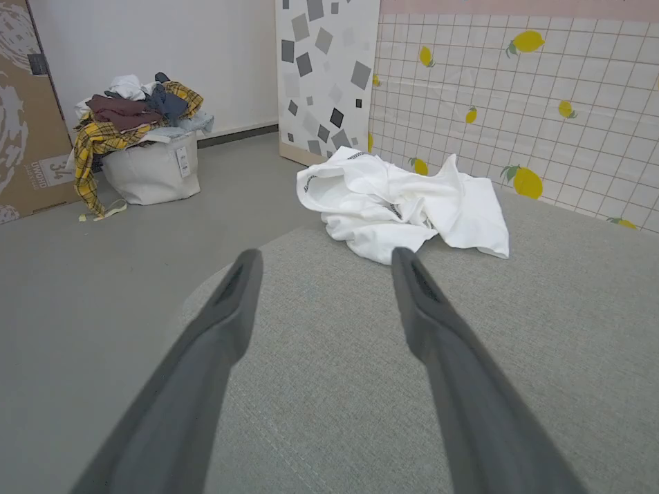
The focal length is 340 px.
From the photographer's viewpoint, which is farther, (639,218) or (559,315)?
(639,218)

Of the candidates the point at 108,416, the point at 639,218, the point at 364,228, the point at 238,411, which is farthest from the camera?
the point at 639,218

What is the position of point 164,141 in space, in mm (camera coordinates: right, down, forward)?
(-577, -371, 1147)

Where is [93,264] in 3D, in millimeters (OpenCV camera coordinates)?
(-715, 52, 986)

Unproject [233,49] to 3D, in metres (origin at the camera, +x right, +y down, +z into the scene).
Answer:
(-0.495, -1.019, 1.681)

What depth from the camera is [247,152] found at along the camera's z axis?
186.0cm

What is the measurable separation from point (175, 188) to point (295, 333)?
1.178 m

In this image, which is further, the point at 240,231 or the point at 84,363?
the point at 240,231

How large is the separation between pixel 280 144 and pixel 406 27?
0.809 meters

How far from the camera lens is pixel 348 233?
0.392m

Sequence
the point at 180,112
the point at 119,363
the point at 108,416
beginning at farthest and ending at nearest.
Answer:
the point at 180,112
the point at 119,363
the point at 108,416

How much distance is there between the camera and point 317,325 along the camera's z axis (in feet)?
0.989

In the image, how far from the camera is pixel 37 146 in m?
1.101

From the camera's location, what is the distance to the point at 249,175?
61.68 inches

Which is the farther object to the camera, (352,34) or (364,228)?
(352,34)

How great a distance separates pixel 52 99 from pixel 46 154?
19.6 centimetres

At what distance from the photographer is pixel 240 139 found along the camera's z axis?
78.43 inches

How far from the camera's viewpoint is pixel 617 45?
2.446 ft

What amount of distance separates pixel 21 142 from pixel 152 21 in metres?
0.753

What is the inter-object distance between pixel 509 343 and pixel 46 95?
145.4cm

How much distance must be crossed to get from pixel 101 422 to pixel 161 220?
756 mm

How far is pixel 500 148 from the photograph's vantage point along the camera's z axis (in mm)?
1004

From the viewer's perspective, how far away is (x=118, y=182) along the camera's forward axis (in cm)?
122.2
